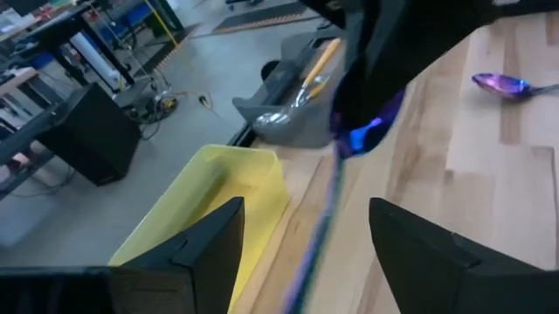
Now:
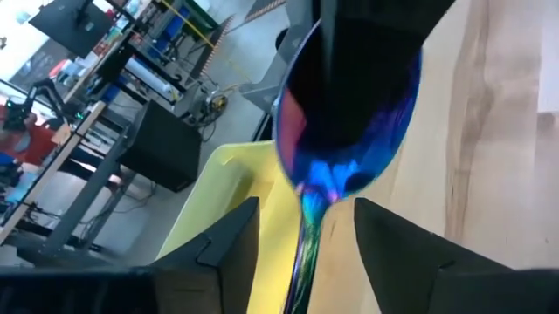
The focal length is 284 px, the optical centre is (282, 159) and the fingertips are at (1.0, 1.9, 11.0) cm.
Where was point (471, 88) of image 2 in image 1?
[408, 144]
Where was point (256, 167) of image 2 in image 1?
[233, 169]
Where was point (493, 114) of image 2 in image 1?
[419, 164]
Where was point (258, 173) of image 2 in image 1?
[234, 175]
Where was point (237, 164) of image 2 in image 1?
[216, 163]
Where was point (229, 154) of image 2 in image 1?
[213, 153]
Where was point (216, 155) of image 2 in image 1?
[202, 152]
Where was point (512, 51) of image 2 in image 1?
[436, 125]
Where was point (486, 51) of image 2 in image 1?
[420, 122]
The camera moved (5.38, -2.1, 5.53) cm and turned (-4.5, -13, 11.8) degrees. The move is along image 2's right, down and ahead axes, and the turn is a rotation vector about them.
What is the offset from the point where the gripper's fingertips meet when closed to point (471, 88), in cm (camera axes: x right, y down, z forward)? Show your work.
In image 1: (408, 144)
Lens distortion: small
Corrected for the turn = (408, 144) rotated by (4.5, 13, -11.8) degrees = (488, 81)
Disparity in x = 488 - 471 = 17 px
Pixels from centre = 488 - 282 = 206 px
Depth = (focal length · move right - pixels from centre · move ahead) / disparity = (284 · 5.38 - 206 · 5.53) / 17 = (1527.92 - 1139.18) / 17 = 388.74 / 17 = 22.9 cm
Right of the camera ≈ 15.5 cm
Down from the camera ≈ -5.8 cm
From the fingertips = (right, down, depth) - fingertips = (15.5, -5.8, 22.9) - (1.0, 1.9, 11.0) = (14.5, -7.7, 11.9) cm
Would closing now pinch that exact spot? no
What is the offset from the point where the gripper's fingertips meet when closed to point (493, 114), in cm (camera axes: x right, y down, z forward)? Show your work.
In image 1: (419, 164)
Lens distortion: small
Corrected for the turn = (419, 164) rotated by (4.5, 13, -11.8) degrees = (506, 101)
Disparity in x = 506 - 493 = 13 px
Pixels from centre = 506 - 282 = 224 px
Depth = (focal length · move right - pixels from centre · move ahead) / disparity = (284 · 5.38 - 224 · 5.53) / 13 = (1527.92 - 1238.72) / 13 = 289.2 / 13 = 22.2 cm
Right of the camera ≈ 16.7 cm
Down from the camera ≈ -3.6 cm
From the fingertips = (right, down, depth) - fingertips = (16.7, -3.6, 22.2) - (1.0, 1.9, 11.0) = (15.7, -5.5, 11.2) cm
Would closing now pinch that exact spot? no
